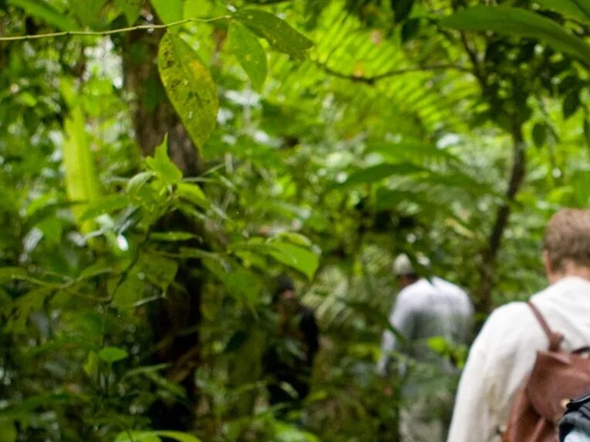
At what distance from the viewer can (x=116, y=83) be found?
4.58 metres

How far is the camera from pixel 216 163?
140 inches

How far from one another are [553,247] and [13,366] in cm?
176

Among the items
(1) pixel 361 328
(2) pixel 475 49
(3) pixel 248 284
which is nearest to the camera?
(3) pixel 248 284

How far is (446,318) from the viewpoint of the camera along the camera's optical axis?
5546 millimetres

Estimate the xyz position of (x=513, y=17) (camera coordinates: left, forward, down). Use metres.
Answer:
(-0.51, 2.32, -0.48)

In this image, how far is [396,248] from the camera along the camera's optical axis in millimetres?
3927

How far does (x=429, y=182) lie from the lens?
3.45 metres

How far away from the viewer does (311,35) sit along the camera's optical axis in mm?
3632

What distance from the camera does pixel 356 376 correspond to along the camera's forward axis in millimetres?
4426

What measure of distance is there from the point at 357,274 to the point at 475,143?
2089 millimetres

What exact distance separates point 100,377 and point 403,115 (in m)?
2.06

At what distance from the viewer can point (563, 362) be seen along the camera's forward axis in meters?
2.66

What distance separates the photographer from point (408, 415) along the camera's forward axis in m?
5.51

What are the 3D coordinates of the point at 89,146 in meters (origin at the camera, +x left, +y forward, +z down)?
(0.85, 4.53, -0.31)

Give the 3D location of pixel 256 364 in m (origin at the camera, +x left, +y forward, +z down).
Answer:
(0.13, 3.60, 0.51)

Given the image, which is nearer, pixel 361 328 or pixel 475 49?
pixel 475 49

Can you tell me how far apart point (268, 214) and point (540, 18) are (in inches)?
74.3

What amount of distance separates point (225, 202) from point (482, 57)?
134 cm

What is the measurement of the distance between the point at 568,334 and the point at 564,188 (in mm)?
2272

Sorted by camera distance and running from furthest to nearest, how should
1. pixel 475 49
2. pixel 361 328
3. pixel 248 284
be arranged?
pixel 361 328, pixel 475 49, pixel 248 284

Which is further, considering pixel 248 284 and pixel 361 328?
pixel 361 328

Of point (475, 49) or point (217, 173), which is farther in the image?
point (475, 49)
